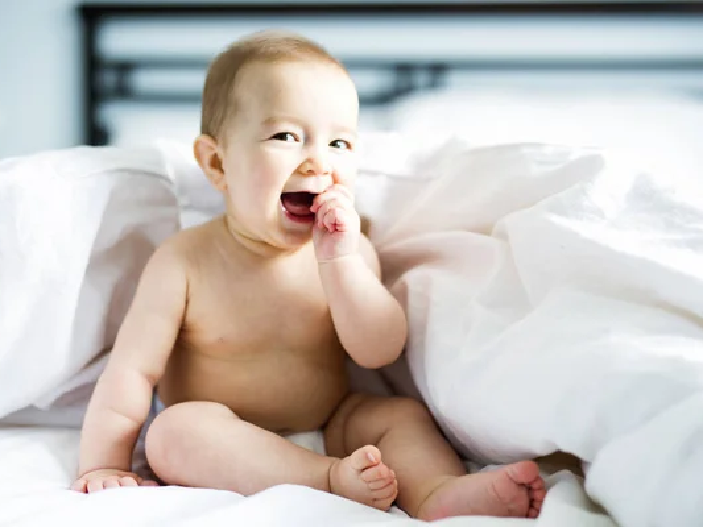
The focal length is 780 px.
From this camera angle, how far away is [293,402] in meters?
0.91

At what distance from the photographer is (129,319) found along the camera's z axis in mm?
873

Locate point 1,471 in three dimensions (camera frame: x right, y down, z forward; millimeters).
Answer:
(-339, 202, 761)

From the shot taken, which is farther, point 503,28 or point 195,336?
point 503,28

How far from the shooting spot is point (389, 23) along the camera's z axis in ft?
7.27

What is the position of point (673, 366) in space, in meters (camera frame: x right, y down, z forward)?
(0.24, 0.08, 0.58)

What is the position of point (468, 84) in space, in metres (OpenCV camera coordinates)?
(0.33, -0.51, 2.23)

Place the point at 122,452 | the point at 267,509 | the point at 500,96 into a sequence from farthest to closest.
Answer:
the point at 500,96
the point at 122,452
the point at 267,509

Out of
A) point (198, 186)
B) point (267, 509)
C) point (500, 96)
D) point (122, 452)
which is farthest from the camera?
point (500, 96)

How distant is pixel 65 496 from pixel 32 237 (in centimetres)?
31

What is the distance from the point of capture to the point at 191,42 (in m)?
2.26

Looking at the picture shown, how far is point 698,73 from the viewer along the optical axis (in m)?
2.22

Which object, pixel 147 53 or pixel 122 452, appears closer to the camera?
pixel 122 452

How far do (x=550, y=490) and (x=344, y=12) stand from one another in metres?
1.80

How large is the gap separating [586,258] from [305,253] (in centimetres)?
36

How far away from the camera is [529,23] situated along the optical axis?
2.20 metres

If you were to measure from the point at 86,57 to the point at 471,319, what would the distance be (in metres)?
1.81

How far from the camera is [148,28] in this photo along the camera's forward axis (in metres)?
2.28

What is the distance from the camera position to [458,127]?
1.86 m

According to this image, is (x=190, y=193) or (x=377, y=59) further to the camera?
(x=377, y=59)

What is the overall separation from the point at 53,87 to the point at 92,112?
5.9 inches

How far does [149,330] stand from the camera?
2.83 ft

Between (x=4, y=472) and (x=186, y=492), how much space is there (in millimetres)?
213
